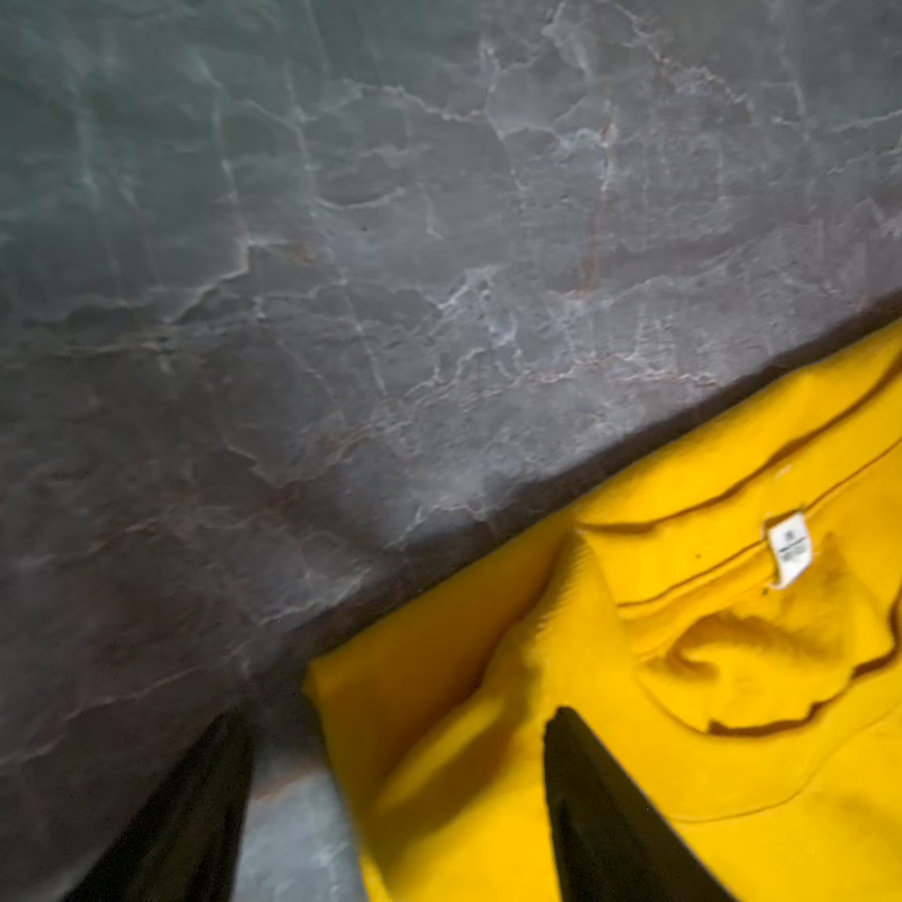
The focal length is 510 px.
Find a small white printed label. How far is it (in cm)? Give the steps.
Location: (788, 537)
Edges: (786, 518), (795, 578)
Size in the image = √((795 - 786)² + (578 - 518)²) = 61 px
Real size ≈ 1.7 cm
Distance = focal length × real size / size in the image = 510 × 1.7 / 61 = 14.2 cm
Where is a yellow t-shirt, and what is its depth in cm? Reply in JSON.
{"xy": [844, 724], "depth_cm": 15.2}
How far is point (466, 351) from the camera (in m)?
0.109
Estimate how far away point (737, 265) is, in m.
0.138
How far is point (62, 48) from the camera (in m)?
0.079
